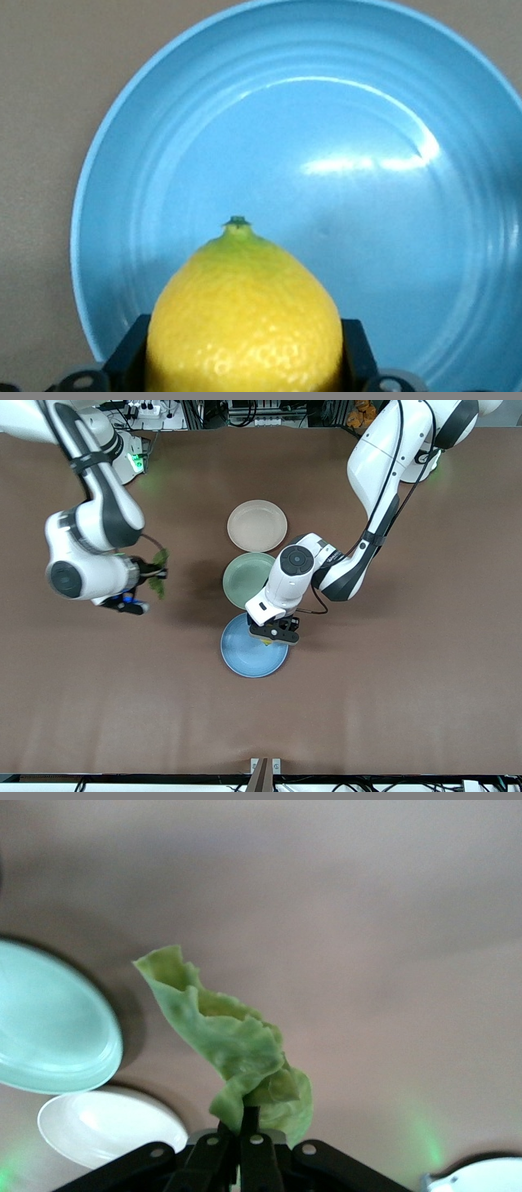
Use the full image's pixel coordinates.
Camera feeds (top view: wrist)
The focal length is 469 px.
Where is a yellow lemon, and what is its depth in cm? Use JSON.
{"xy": [244, 346], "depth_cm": 12.1}
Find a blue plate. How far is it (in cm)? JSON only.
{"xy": [370, 185], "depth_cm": 20.5}
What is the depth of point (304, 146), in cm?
20.3
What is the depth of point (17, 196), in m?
0.191
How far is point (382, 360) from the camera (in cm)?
19.8
